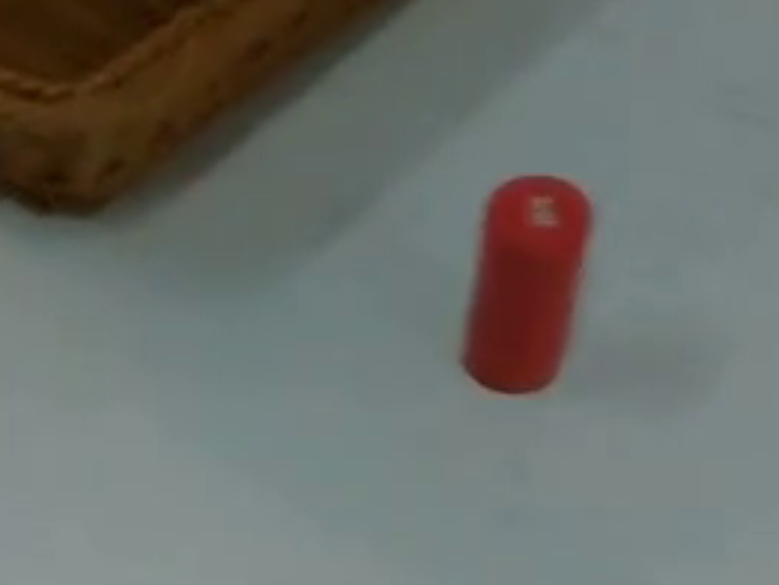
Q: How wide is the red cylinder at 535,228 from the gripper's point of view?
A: 1.1 in
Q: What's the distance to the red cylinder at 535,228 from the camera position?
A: 18.9 in
